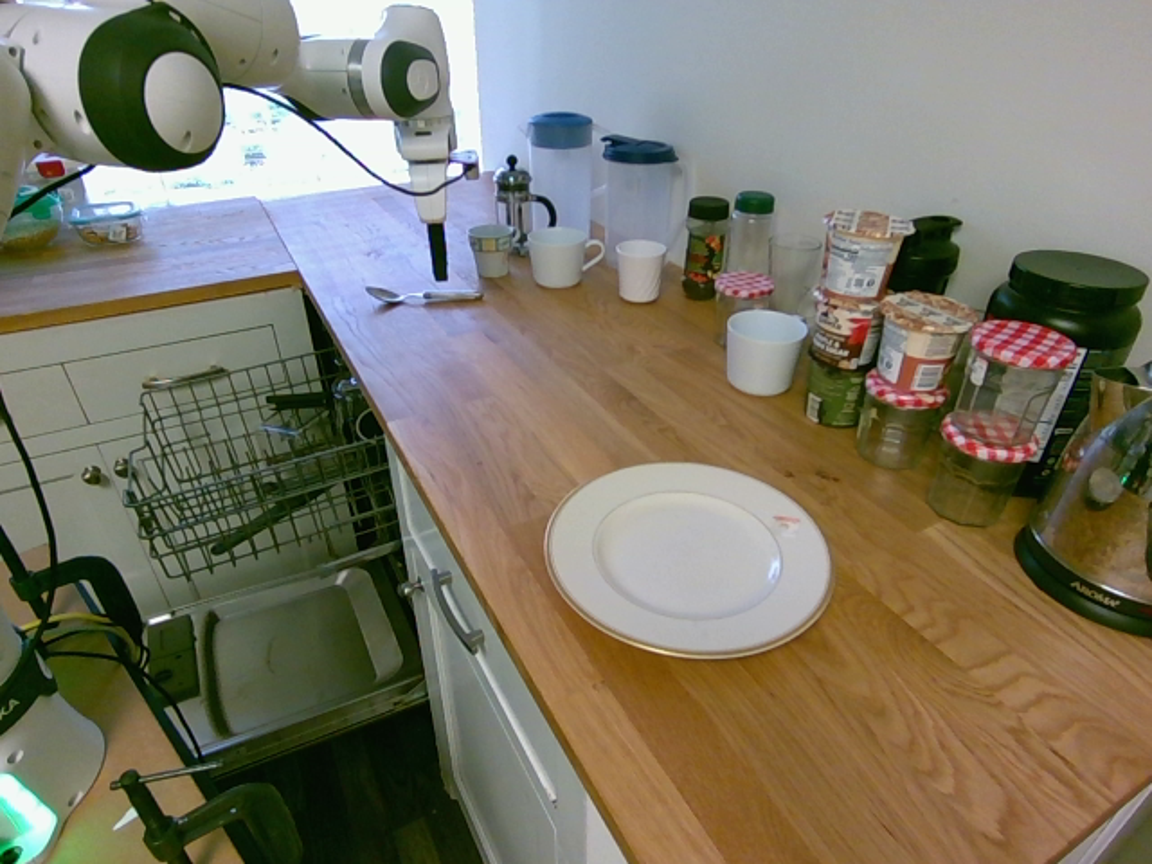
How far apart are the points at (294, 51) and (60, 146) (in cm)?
23.5
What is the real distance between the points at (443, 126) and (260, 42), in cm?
34.1
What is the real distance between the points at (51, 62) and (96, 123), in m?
0.047
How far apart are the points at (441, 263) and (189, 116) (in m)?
0.522
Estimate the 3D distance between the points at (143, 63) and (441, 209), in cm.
47.6
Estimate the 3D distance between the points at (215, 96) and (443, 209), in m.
0.422
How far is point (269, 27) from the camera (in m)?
0.613
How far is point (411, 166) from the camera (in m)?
0.911
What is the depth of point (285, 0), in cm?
63.1
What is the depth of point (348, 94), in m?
0.836
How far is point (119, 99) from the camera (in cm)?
46.8
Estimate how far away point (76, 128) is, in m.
0.489
